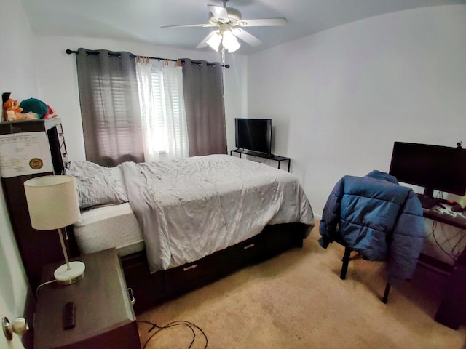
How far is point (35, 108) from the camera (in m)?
1.669
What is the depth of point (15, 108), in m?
1.331
